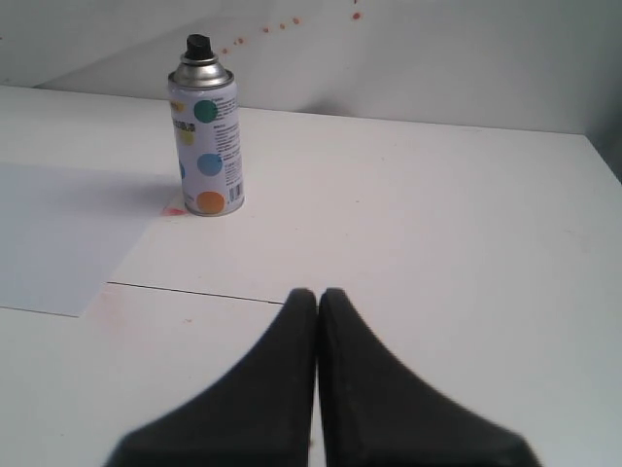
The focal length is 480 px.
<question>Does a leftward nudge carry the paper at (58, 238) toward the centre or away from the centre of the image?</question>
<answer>Away from the centre.</answer>
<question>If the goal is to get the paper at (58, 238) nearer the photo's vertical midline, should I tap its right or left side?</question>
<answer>Left.</answer>
